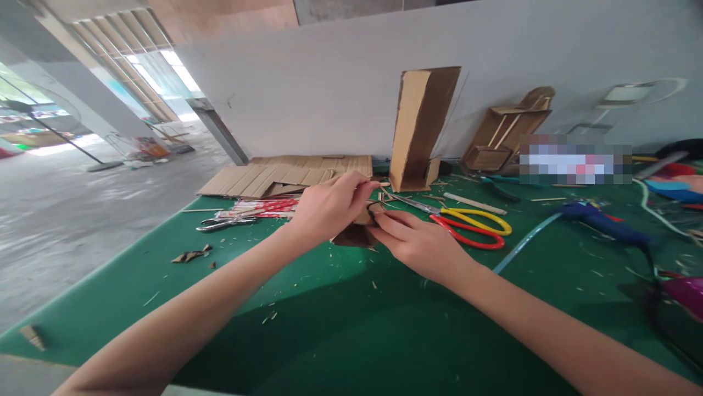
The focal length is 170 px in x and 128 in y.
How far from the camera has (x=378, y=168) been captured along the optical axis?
538mm

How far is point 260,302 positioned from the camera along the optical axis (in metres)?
0.244

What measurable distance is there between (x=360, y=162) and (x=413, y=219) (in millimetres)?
374

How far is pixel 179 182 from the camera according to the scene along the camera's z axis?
2.007m

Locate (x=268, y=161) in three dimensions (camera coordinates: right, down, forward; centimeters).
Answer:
(-27.4, -16.7, 58.5)

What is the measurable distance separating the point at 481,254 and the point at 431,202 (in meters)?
0.160

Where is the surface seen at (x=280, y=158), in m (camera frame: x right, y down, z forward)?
(-0.240, -0.183, 0.596)

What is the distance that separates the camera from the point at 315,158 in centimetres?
58.0

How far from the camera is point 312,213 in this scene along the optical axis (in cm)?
18.5

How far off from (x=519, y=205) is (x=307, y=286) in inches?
18.30

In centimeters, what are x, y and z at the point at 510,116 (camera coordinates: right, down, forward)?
(35.4, -23.8, 37.9)

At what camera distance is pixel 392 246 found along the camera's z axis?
0.199 m

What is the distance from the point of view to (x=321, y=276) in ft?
0.890

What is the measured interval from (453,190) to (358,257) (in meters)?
0.325

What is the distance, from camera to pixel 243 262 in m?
0.184

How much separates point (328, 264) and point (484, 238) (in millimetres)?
274

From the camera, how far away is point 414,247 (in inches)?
7.32
